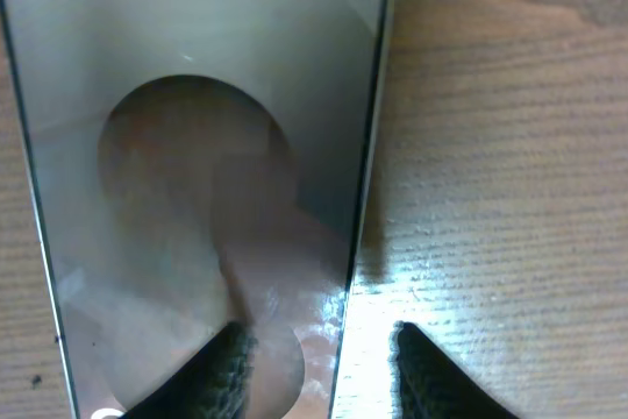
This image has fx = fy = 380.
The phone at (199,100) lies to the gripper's left.
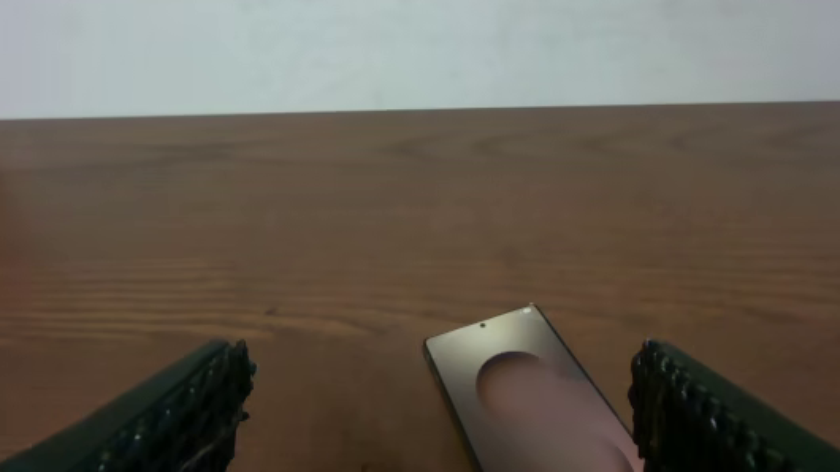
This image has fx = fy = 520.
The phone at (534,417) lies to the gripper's right.
